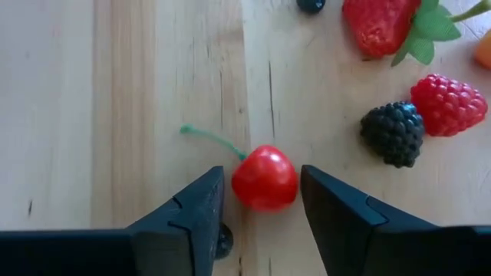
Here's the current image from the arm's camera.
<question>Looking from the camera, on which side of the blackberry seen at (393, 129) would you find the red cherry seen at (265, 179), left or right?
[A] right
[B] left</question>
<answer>[B]</answer>
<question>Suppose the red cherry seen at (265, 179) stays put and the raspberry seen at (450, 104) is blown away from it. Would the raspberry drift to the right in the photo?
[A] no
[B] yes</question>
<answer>[B]</answer>
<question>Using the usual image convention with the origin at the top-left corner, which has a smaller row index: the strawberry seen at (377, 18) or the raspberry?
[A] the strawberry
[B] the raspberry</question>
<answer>[A]</answer>
